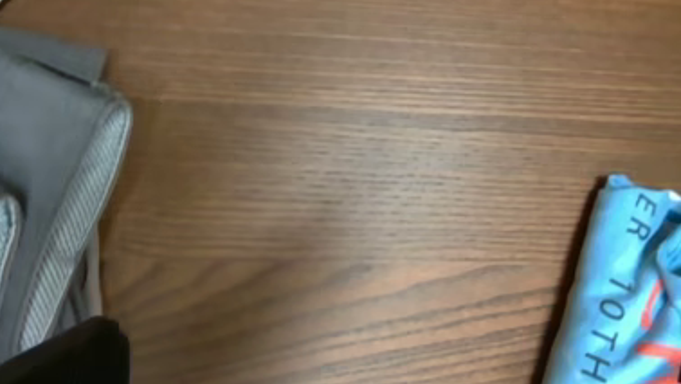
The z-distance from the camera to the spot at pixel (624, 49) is 0.368 meters.
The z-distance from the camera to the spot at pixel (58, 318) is 0.279 meters.
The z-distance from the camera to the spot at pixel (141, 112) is 0.341 meters.
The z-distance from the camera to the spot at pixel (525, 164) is 0.361 meters.
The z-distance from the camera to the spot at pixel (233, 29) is 0.345 meters.
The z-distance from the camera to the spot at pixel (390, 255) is 0.353 meters.
